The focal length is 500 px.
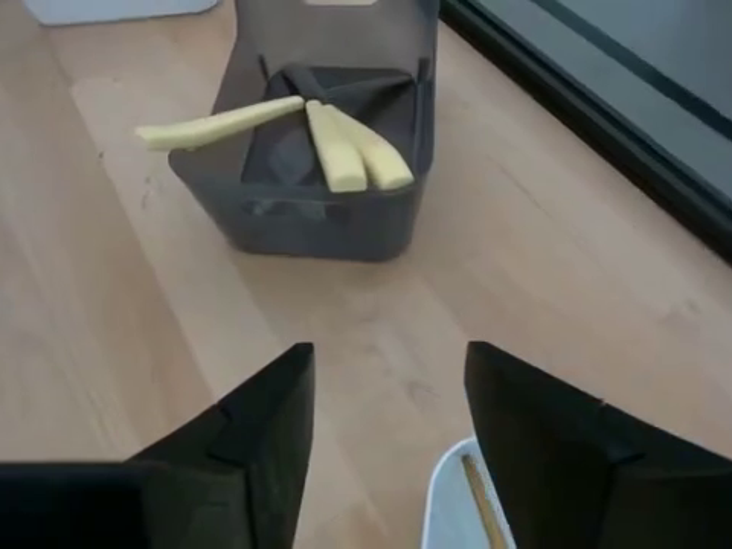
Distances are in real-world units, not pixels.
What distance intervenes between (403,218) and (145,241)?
0.179 metres

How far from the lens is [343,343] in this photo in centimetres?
28.7

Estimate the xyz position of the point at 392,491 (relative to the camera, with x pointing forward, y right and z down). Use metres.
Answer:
(0.248, 0.013, 0.110)

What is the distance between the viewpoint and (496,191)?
33.6cm

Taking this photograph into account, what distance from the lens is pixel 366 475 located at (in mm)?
252

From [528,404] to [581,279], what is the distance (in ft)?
0.814

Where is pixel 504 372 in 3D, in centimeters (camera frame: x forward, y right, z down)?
(8.8, 2.4, 1.7)

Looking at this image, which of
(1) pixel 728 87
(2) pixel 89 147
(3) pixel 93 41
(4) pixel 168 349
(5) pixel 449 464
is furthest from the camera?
(1) pixel 728 87

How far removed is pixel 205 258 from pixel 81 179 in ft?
0.414

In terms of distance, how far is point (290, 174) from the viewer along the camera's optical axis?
13.47 inches

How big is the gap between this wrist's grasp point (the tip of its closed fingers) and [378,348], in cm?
17.7

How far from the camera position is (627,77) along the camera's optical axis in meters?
1.589

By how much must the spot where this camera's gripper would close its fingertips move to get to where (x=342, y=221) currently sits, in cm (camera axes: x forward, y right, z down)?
(15.6, -1.8, -4.7)

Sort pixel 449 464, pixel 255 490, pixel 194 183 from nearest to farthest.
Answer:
pixel 255 490 < pixel 449 464 < pixel 194 183

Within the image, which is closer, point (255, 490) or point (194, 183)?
point (255, 490)

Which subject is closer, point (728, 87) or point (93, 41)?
point (93, 41)

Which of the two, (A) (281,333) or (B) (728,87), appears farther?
(B) (728,87)

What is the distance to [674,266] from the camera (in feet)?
1.001

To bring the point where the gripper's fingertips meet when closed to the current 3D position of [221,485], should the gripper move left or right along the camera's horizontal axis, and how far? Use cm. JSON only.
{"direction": "left", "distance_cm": 2.0}

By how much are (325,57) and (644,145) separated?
0.788 ft

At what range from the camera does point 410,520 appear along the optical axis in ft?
0.793

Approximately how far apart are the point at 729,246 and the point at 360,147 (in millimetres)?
229

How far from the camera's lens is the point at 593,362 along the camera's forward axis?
278mm

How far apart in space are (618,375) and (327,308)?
0.167 m

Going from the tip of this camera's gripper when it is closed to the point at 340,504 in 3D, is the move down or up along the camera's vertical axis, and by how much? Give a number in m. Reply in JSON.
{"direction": "down", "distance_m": 0.096}

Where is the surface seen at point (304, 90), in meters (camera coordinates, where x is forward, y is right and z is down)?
(0.346, -0.044, -0.130)

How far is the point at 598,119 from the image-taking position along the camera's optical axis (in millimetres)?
339
